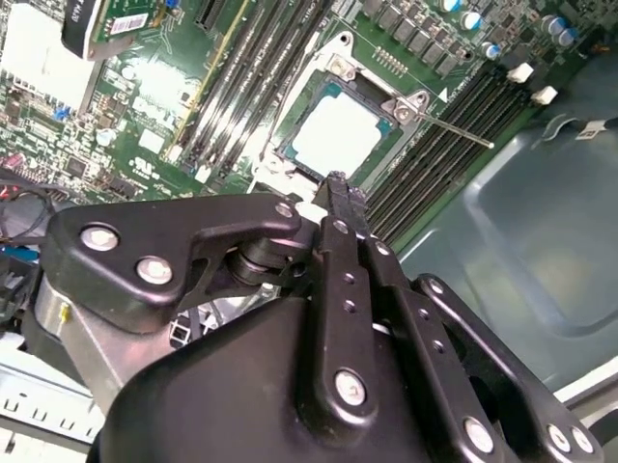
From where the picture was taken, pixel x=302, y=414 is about 2.4 in away.
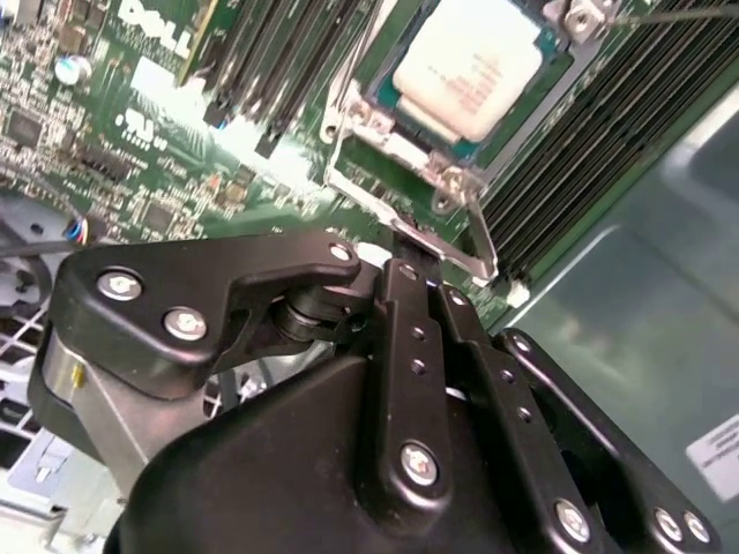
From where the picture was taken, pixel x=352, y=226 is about 8.0 in away.
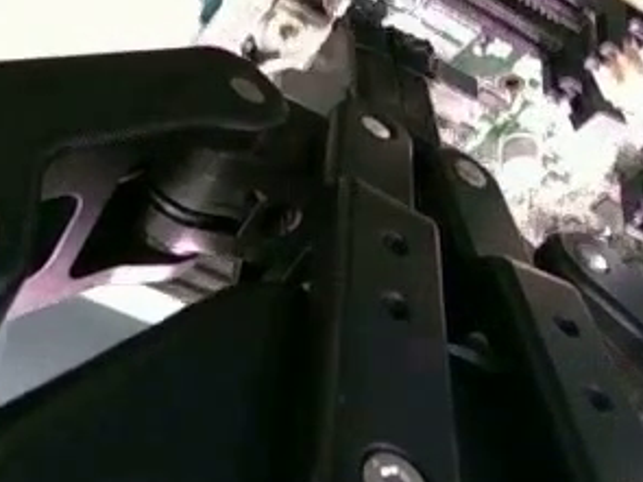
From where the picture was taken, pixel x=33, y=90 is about 3.6 in away.
